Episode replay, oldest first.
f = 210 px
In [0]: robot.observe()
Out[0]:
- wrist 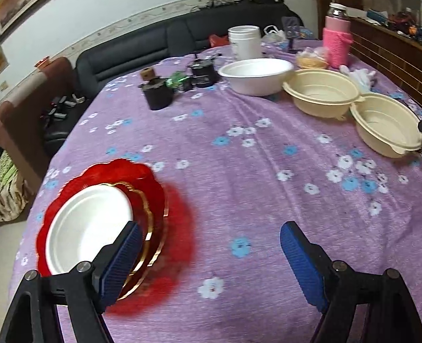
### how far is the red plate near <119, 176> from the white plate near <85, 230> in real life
Approx. 8.7 cm.

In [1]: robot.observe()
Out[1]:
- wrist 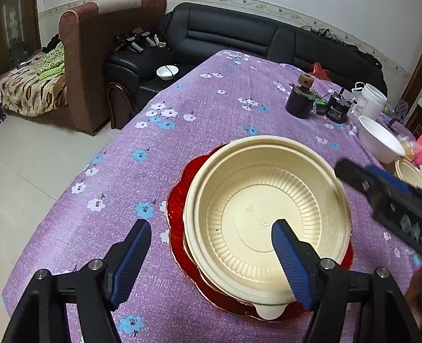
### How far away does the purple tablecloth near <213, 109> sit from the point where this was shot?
Approx. 36.7 cm.

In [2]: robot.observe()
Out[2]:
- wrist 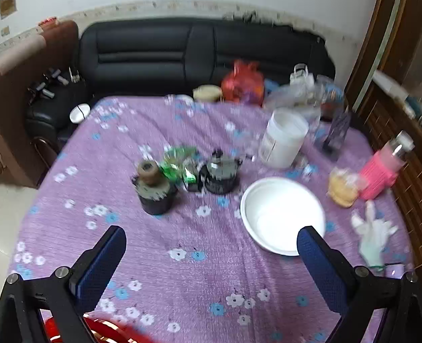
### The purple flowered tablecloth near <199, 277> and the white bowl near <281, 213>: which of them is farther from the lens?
The white bowl.

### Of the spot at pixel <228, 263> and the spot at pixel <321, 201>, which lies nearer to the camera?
The spot at pixel <228, 263>.

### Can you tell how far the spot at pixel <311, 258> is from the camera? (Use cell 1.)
Approx. 7.8 cm.

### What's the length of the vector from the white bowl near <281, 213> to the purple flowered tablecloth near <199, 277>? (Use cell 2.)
Approx. 18.3 cm.

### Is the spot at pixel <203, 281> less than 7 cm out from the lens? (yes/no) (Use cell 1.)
No.

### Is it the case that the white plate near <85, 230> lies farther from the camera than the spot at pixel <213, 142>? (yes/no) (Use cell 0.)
No.

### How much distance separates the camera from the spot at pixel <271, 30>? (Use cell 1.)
Approx. 117.1 cm.

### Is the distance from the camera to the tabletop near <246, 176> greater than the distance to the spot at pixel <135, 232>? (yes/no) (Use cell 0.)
Yes.

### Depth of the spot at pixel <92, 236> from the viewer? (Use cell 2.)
Approx. 30.1 cm.

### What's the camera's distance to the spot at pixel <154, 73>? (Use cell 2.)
Approx. 115.6 cm.

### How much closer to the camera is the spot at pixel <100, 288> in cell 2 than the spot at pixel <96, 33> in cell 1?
78.7 cm.

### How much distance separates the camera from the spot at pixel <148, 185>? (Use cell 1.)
Approx. 23.9 cm.

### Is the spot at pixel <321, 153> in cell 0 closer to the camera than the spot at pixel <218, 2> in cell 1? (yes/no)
Yes.

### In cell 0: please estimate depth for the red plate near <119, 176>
Approx. 26.1 cm.

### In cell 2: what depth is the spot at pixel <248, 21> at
Approx. 111.5 cm.

